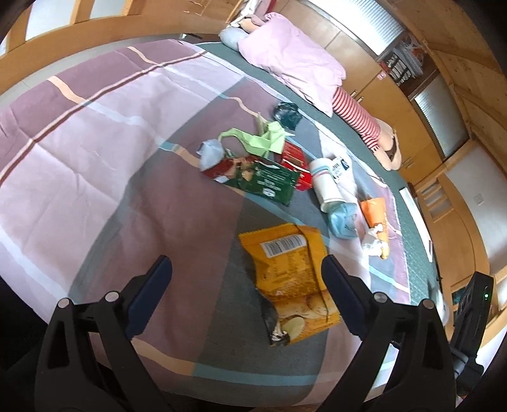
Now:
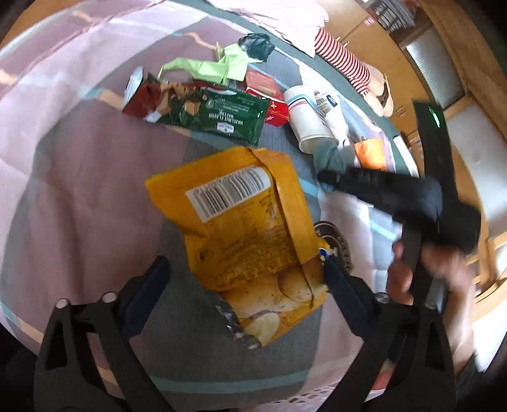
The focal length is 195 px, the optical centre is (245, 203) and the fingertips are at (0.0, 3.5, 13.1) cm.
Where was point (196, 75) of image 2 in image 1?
[247, 145]
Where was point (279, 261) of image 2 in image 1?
[308, 289]
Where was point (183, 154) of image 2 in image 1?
[240, 209]
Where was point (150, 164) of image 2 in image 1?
[220, 213]
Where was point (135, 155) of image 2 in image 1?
[209, 206]
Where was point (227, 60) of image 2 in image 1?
[270, 136]
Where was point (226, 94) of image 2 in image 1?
[271, 168]
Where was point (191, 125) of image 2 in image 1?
[246, 188]
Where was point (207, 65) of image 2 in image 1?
[255, 139]
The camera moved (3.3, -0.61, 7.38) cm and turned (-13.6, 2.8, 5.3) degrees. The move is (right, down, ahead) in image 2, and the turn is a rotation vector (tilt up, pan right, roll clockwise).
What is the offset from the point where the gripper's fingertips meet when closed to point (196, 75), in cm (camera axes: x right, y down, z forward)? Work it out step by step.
Match in image 1: (247, 145)
Lens distortion: too large to triangulate
Estimated depth: about 18.0 cm
Right of the camera: about -5.5 cm
Down from the camera: about -14.5 cm
From the fingertips = (right, down, depth) - fingertips = (-5.5, -14.5, 18.0) - (0.0, 3.5, 13.1) = (-5.5, -18.0, 4.9) cm
Would the fingertips close on that exact spot? no
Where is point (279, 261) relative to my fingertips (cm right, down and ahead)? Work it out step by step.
Match in image 1: (308, 289)
Lens distortion: too large to triangulate
Estimated depth: about 10.3 cm
Right of the camera: about 1.9 cm
Down from the camera: about 3.2 cm
From the fingertips = (right, down, depth) - fingertips = (1.9, 3.2, 10.3) - (0.0, 3.5, 13.1) = (1.9, -0.3, -2.8) cm
Would the fingertips close on that exact spot? maybe
